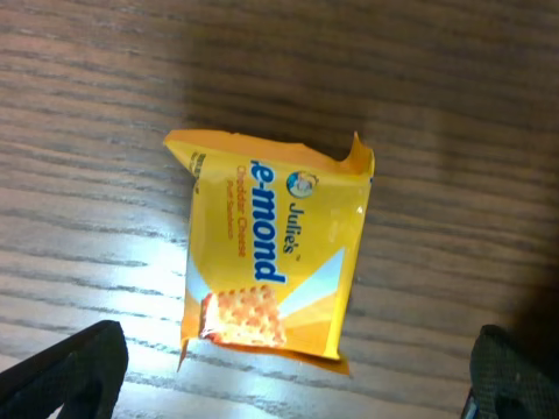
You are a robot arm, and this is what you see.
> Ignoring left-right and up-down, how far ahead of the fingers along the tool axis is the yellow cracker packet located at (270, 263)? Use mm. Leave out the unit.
19
